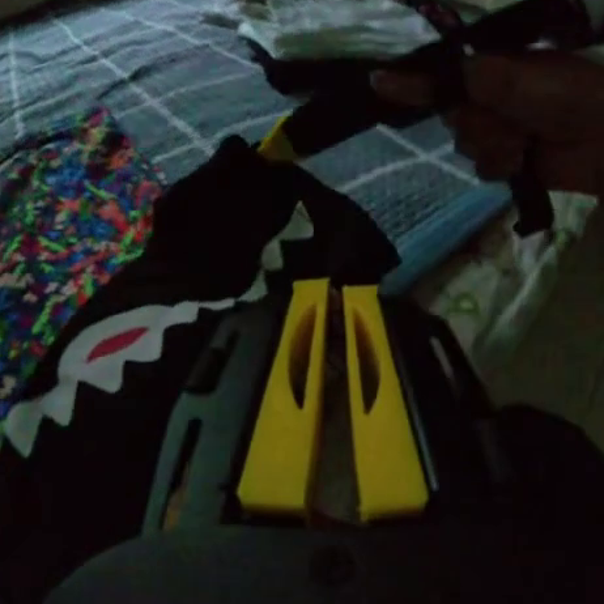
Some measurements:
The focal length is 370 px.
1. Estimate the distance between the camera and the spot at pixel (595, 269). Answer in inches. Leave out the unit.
12.3
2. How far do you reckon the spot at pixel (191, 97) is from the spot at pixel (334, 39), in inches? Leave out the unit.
8.8
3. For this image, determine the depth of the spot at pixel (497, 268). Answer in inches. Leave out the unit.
11.5
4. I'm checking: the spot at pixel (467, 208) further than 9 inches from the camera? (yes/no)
yes
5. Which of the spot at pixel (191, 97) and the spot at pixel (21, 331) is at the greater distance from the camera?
spot at pixel (191, 97)
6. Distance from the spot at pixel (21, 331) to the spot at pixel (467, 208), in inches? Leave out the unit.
15.0
